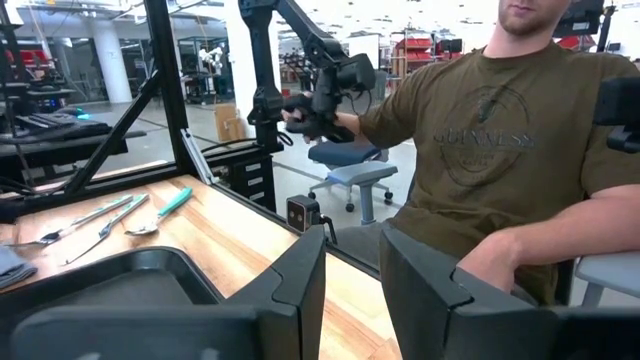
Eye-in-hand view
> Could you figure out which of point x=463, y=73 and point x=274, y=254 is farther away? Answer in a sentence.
Point x=463, y=73 sits farther back.
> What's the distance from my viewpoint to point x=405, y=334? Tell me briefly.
Depth: 8.0 cm.
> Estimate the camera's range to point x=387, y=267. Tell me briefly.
Somewhere near 9.3 cm.
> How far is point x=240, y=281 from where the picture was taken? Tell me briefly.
Maybe 36.8 cm.
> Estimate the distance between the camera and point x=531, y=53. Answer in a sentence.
The depth is 49.4 cm.
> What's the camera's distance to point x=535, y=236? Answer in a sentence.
I'd say 38.9 cm.
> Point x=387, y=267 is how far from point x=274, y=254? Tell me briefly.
Best guess: 33.8 cm.
